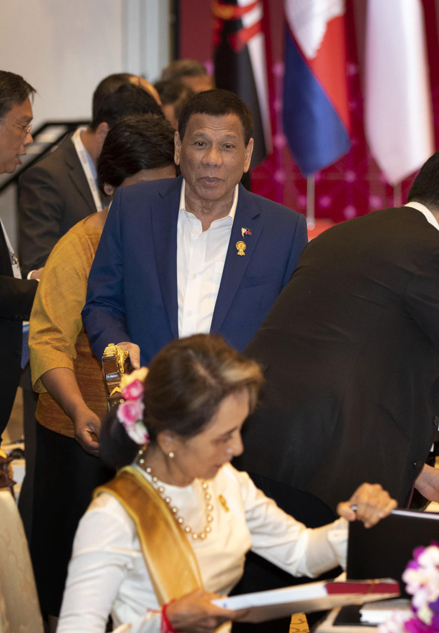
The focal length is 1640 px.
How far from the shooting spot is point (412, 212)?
3.97 m

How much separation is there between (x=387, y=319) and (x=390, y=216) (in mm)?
318

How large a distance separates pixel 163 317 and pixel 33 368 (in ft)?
1.63

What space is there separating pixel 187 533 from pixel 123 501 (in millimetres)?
196

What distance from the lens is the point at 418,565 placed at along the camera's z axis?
2.41 m

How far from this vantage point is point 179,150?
186 inches

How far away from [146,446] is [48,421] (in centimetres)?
187

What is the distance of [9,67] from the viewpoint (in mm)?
13375

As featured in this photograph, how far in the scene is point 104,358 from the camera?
13.0 ft

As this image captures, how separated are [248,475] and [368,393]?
1.12 feet

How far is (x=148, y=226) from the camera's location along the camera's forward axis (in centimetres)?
467

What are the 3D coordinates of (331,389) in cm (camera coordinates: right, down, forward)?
(26, 17, 377)

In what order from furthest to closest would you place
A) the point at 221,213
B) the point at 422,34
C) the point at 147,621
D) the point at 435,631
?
the point at 422,34, the point at 221,213, the point at 147,621, the point at 435,631

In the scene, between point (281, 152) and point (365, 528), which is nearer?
point (365, 528)

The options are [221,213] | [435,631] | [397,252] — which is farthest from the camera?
[221,213]

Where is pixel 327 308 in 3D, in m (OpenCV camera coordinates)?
(0.26, -0.02, 3.92)

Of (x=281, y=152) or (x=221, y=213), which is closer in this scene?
(x=221, y=213)

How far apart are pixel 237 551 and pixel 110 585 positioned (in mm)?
415

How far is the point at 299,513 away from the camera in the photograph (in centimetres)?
396

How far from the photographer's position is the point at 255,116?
1250cm

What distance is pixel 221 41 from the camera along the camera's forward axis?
12820mm

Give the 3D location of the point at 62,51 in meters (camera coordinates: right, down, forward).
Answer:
(-1.32, -2.22, 13.74)

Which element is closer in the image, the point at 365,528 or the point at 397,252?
the point at 365,528
